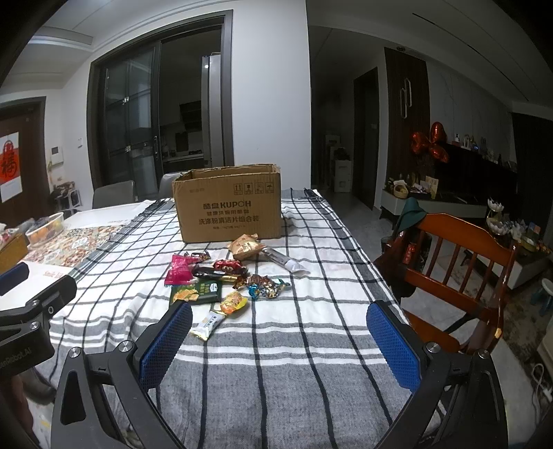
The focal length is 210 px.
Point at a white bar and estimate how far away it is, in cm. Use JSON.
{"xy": [208, 325], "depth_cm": 24.6}
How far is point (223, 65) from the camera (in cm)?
118.1
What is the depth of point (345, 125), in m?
3.280
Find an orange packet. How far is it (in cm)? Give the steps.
Pixel: (234, 302)
Endpoints: (220, 310), (243, 296)
Span in pixels = √((243 - 220)² + (310 - 296)²) = 27 px
Real span ≈ 3.7 cm
Depth = focal length · real span / span in pixels = 210 · 3.7 / 27 = 28.8 cm
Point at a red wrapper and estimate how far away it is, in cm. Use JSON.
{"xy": [226, 265], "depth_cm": 36.2}
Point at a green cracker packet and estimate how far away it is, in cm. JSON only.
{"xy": [197, 293], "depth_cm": 29.9}
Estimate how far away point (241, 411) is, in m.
0.152
